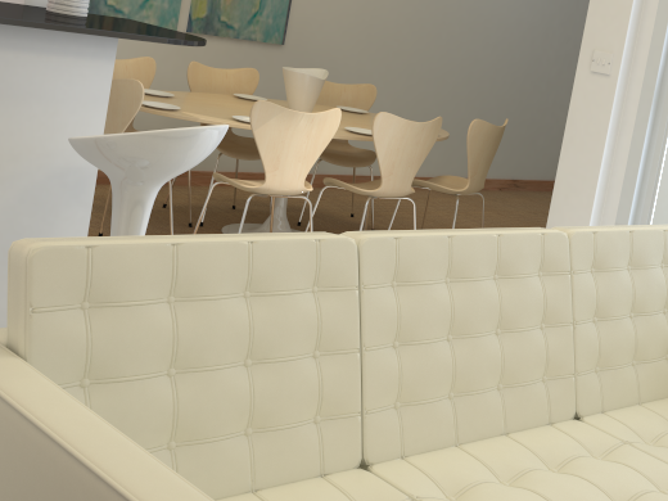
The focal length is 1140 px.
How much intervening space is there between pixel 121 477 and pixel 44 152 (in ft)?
6.91

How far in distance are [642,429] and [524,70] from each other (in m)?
7.07

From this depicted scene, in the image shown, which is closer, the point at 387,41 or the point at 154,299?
the point at 154,299

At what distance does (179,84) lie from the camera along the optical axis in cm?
751

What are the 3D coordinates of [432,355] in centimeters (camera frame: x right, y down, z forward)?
(23, 24, 269)

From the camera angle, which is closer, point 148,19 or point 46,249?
point 46,249

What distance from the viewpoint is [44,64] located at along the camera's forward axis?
136 inches

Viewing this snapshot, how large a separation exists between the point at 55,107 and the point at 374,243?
55.6 inches

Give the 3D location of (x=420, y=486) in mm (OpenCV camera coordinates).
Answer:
(187, 498, 2503)

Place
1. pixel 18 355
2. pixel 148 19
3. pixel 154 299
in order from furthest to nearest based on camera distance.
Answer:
pixel 148 19, pixel 154 299, pixel 18 355

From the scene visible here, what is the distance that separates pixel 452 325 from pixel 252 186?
284 cm

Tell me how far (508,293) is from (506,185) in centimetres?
729

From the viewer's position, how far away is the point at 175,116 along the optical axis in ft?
18.5

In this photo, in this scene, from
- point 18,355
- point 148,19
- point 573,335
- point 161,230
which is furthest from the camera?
point 148,19

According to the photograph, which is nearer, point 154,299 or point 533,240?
point 154,299

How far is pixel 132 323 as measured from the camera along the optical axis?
7.05ft

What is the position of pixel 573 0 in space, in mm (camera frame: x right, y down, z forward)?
(2162, -2246, 9994)

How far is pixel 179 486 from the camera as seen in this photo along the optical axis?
1.62 metres

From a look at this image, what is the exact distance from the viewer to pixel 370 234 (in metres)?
2.58

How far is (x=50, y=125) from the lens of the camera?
3.53 m

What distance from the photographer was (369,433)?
2550 millimetres

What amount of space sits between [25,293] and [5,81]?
1.56m

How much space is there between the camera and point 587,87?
18.2 feet
